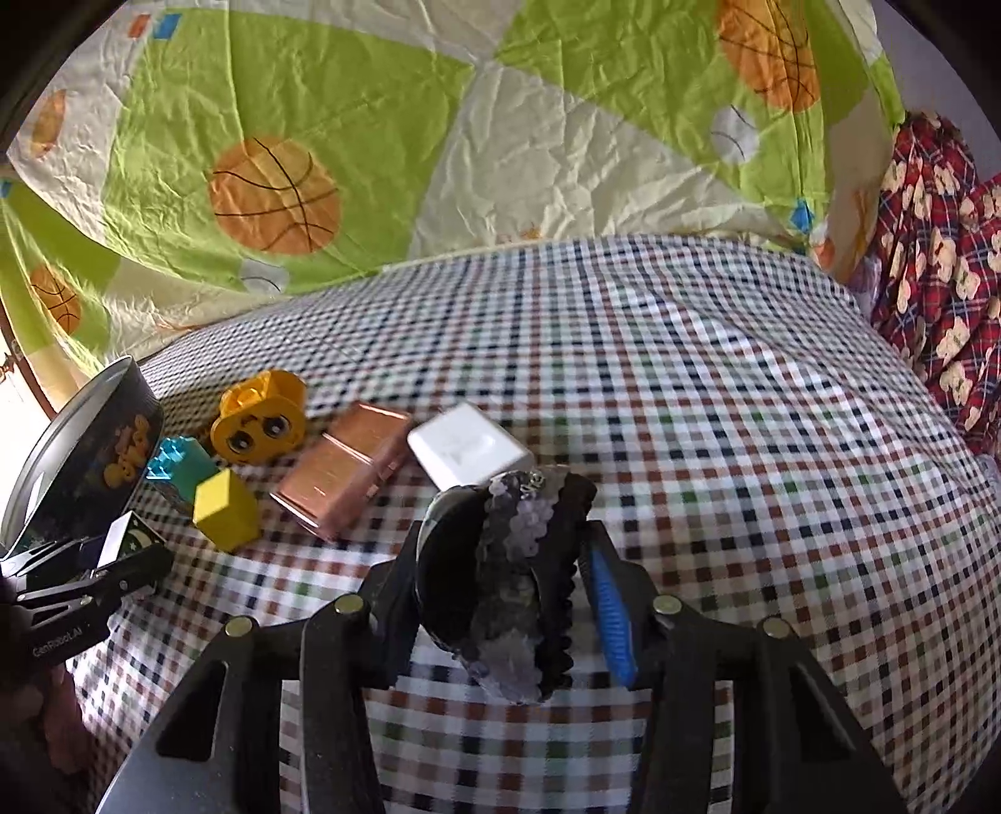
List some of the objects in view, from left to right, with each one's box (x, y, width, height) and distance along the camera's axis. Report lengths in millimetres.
- yellow toy block: [193, 468, 67, 84], 142 mm
- yellow toy block: [211, 369, 96, 96], 181 mm
- copper rectangular case: [272, 402, 141, 140], 158 mm
- white square box: [408, 402, 126, 89], 162 mm

